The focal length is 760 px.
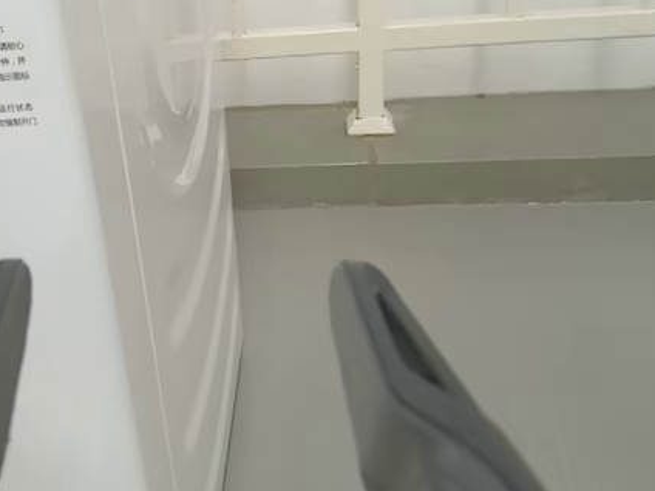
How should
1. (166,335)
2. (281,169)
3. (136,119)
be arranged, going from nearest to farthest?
(136,119) → (166,335) → (281,169)

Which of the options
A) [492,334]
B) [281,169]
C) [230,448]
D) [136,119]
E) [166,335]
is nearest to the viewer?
[136,119]

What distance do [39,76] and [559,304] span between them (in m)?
0.730

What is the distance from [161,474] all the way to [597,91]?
3.309ft

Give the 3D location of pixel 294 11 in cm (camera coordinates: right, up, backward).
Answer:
(-4.5, 33.6, -107.5)

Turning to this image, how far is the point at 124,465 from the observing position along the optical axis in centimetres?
38.7

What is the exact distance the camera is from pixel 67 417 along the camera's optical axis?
37.0 centimetres

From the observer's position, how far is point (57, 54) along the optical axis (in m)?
0.272

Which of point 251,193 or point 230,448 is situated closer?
point 230,448

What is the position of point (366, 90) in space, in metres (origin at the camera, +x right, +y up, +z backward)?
(0.054, 0.220, -1.085)

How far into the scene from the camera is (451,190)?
107.4 centimetres

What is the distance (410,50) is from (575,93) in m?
0.295

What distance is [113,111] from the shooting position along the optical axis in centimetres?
32.2

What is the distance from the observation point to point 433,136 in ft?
3.686

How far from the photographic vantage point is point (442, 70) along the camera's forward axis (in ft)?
3.912

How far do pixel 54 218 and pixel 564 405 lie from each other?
0.587m

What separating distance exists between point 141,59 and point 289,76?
771 mm

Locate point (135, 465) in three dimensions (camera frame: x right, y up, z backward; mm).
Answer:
(-98, -112, -387)

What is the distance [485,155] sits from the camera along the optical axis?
1075mm

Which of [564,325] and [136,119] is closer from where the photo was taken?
[136,119]

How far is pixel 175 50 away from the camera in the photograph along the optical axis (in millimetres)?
446

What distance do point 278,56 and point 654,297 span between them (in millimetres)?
535

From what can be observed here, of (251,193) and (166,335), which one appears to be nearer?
(166,335)
